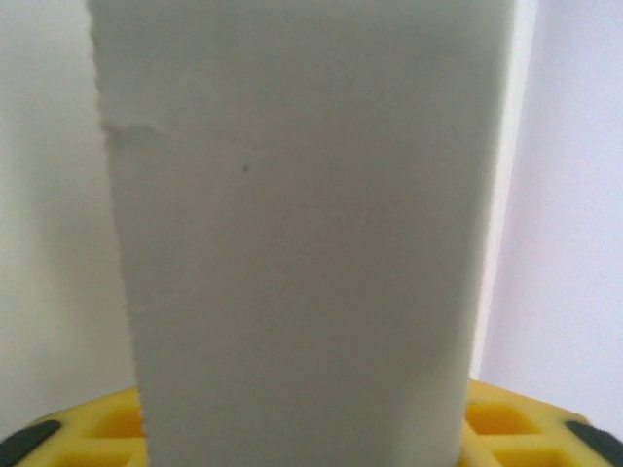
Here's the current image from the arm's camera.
depth of the surface at (118, 285)
Roughly is fine.
Answer:
Around 11 cm.
the camera and the surface at (568, 30) less than 110 cm apart? Yes or no?
Answer:
Yes.
Estimate the camera's range to the surface at (124, 334). Roughly is fine.
Answer:
Around 11 cm.
quick q: the surface at (488, 101) farther from cam than the surface at (579, 29)? Yes or no?
Answer:
No.
Which is nearer in depth, the surface at (495, 363) or the surface at (35, 335)?
Answer:
The surface at (35, 335).
